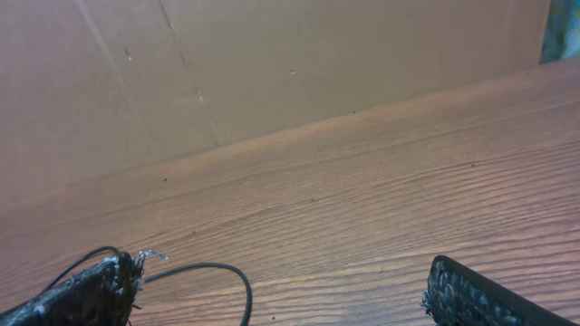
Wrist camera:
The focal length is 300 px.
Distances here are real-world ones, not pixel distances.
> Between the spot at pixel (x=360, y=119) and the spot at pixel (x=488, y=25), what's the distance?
28.2 centimeters.
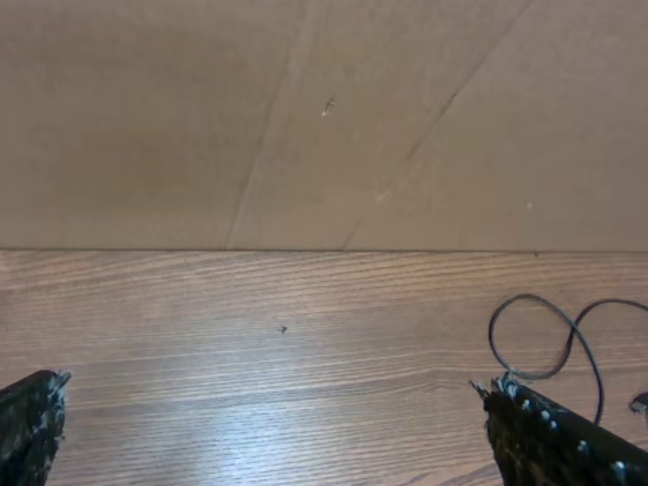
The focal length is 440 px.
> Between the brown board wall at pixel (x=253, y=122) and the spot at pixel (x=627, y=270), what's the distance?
64.9 centimeters.
